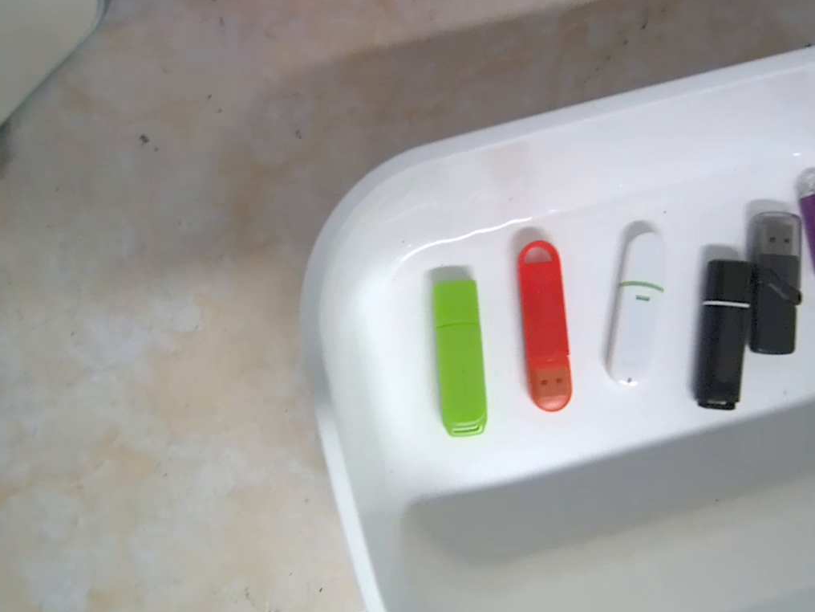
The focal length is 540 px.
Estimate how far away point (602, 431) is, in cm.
22.7
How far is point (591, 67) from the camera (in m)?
0.225
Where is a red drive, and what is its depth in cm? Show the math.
Location: (545, 339)
Edge pixels: (536, 242), (553, 410)
Size in pixels = √((553 − 536)² + (410 − 242)²) = 169 px
True size ≈ 6.5 cm
Distance = focal length × true size / size in pixels = 540 × 6.5 / 169 = 20.8 cm
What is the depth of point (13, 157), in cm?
21.6
